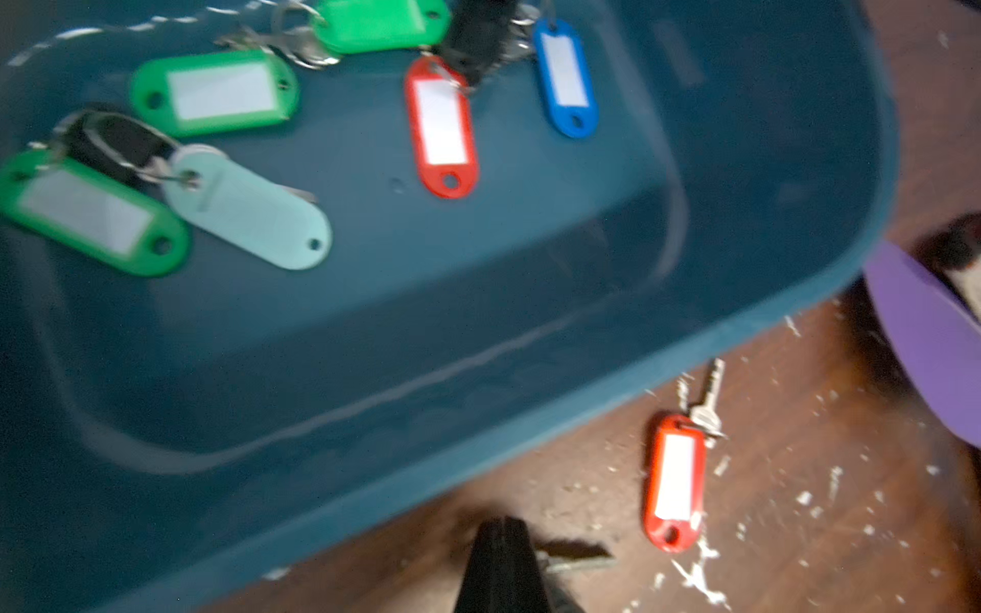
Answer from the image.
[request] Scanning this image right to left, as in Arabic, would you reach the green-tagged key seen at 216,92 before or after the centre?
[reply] after
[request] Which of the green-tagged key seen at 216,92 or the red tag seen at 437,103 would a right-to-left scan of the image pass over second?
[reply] the green-tagged key
